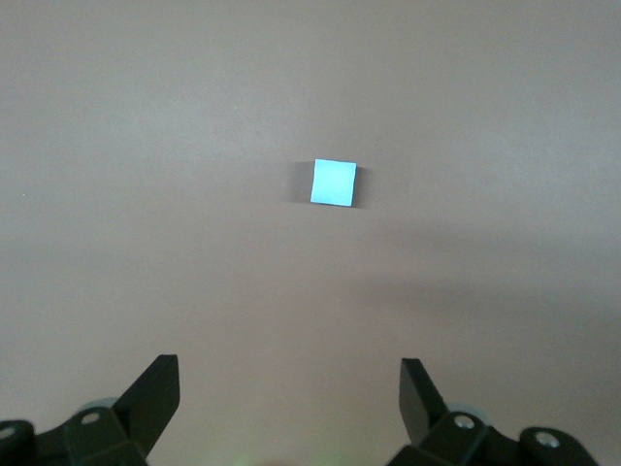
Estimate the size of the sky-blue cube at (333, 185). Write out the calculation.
Physical size ≈ 6.2 cm
Edge pixels: (331, 204), (336, 161)
Size in pixels = sqrt((336 - 331)^2 + (204 - 161)^2) = 43 px
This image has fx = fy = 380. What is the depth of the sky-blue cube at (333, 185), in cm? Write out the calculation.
Distance = focal length * physical size / size in pixels = 380 * 6.2 / 43 = 54.8 cm
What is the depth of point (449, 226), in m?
0.601
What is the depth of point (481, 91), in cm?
57.2
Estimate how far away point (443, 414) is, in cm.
11.5
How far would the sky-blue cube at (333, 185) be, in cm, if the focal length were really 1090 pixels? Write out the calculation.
Distance = focal length * physical size / size in pixels = 1090 * 6.2 / 43 = 157.2 cm
